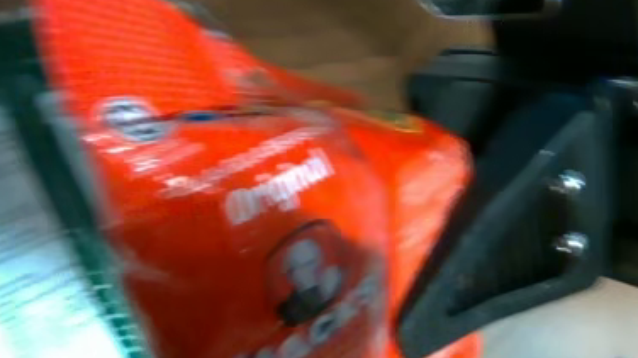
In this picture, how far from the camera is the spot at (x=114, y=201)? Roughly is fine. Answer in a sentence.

The depth of the spot at (x=114, y=201) is 9 cm.

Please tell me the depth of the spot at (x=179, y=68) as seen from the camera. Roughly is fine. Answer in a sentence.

The spot at (x=179, y=68) appears at a camera distance of 11 cm.

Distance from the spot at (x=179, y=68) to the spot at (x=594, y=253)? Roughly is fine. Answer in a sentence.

The direct distance between the spot at (x=594, y=253) and the spot at (x=179, y=68) works out to 12 cm.

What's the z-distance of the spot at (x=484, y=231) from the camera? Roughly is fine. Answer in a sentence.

Relative to the camera, the spot at (x=484, y=231) sits at a depth of 13 cm.

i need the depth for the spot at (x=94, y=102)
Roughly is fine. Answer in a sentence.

The depth of the spot at (x=94, y=102) is 9 cm.

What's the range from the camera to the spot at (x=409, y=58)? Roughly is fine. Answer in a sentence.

The depth at the spot at (x=409, y=58) is 50 cm.

